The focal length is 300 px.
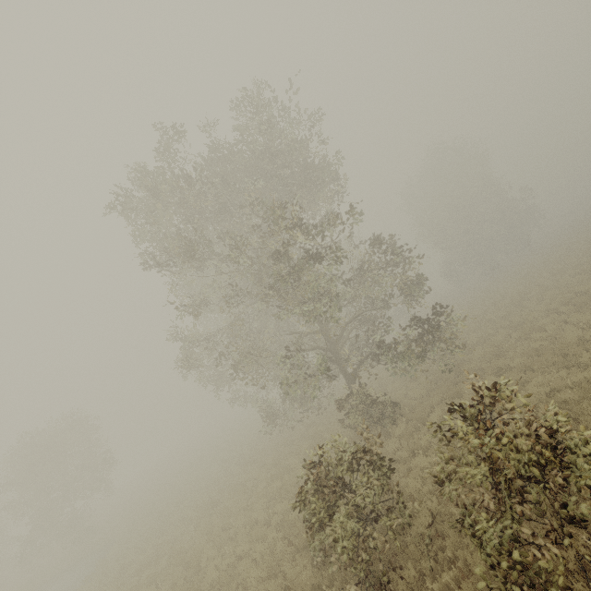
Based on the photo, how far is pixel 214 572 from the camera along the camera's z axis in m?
9.73

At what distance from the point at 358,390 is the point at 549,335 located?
8.40 m

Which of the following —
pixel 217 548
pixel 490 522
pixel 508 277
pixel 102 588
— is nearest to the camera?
pixel 490 522

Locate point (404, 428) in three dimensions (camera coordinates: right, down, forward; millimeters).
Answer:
(4378, 5383, 11922)

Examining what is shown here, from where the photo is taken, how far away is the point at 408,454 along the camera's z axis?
10.4 metres

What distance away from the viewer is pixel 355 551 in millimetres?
6219

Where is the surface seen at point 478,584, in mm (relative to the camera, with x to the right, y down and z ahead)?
(2719, 4294, 4383)

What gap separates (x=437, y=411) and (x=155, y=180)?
48.2 feet

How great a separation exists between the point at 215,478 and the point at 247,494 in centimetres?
656

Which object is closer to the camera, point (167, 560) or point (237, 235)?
point (237, 235)

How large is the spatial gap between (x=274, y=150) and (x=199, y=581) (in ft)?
60.0

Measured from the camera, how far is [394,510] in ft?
26.6

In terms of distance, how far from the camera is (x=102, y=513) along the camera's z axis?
3453 centimetres

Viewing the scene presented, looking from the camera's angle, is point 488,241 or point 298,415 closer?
point 298,415

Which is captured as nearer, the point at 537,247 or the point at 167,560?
the point at 167,560

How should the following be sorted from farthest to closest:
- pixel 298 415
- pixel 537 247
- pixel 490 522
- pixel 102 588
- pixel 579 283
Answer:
pixel 537 247, pixel 298 415, pixel 579 283, pixel 102 588, pixel 490 522

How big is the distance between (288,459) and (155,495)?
64.8 ft

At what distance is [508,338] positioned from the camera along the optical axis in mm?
14867

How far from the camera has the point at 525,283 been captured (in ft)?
73.9
